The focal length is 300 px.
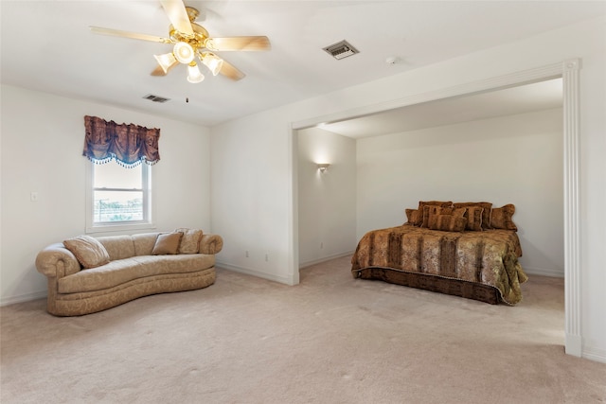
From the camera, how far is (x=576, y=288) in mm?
2320

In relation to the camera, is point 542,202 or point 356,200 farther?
point 356,200

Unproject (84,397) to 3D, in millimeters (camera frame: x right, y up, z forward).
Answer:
(-1362, -1223, 1854)

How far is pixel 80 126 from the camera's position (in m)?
4.15

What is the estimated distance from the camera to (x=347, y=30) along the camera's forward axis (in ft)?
8.07

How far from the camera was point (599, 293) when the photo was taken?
225 cm

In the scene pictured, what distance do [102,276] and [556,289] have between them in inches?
222

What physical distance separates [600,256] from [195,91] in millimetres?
4354

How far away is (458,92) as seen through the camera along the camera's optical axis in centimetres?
290

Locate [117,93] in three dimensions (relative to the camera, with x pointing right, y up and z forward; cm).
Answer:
(-239, 141, 383)

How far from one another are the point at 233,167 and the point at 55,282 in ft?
9.57

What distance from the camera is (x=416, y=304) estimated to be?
3.52 metres

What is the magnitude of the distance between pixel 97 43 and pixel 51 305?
8.88 ft

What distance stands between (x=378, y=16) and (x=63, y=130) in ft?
13.8

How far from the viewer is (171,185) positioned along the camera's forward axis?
16.9ft

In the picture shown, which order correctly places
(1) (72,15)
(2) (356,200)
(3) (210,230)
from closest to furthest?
(1) (72,15), (3) (210,230), (2) (356,200)

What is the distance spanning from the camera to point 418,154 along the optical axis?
6.18 meters

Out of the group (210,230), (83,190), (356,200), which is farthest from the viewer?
(356,200)

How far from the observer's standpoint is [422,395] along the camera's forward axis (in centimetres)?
187

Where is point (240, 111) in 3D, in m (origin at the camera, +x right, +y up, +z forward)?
(-0.99, 1.44, 4.69)

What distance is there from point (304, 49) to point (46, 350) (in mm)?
3390

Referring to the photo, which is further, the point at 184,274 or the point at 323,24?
the point at 184,274

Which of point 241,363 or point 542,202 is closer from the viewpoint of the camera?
point 241,363
